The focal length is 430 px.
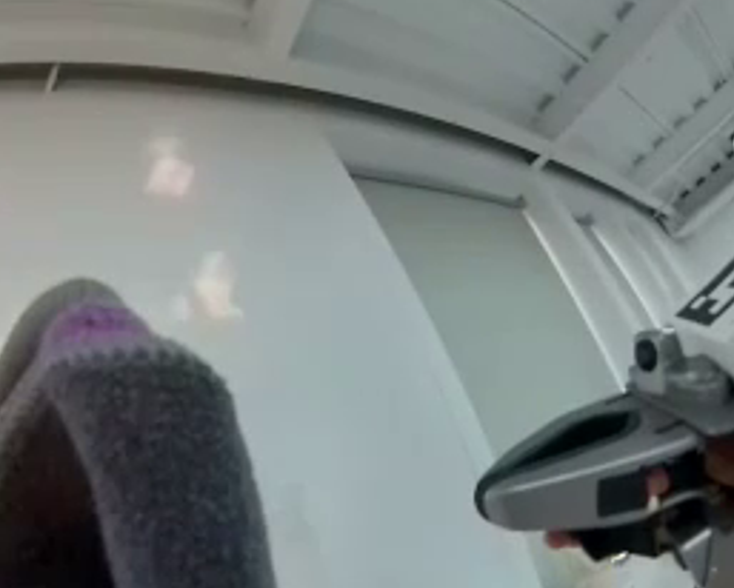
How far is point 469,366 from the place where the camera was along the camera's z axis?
160.1cm

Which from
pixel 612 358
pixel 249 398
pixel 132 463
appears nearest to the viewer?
pixel 132 463

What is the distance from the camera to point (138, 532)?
5.2 centimetres

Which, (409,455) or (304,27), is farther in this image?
(304,27)

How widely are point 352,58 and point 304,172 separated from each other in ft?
2.464

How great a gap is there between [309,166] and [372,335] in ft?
2.261

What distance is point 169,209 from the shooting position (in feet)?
3.509

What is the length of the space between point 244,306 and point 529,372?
4.252 feet

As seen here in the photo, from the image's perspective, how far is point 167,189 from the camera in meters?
1.110

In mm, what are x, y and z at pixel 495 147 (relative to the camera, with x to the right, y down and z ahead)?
(756, -854, 2600)

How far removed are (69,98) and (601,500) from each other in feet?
5.331

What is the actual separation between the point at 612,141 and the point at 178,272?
3246 millimetres

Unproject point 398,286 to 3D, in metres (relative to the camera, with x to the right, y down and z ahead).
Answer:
(0.095, -0.022, 1.345)

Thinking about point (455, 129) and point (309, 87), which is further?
point (455, 129)

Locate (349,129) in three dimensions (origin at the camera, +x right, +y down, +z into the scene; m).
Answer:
(-0.053, -0.698, 1.865)

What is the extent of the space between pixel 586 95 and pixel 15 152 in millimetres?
2853

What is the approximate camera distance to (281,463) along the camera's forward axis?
0.796 m

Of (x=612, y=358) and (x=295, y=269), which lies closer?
(x=295, y=269)

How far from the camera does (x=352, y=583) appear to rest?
0.721m

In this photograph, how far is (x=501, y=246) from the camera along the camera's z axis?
234.7 centimetres

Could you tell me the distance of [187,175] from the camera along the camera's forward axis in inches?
46.63

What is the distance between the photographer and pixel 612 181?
3304 millimetres

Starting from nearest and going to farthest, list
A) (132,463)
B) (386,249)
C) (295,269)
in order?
1. (132,463)
2. (295,269)
3. (386,249)
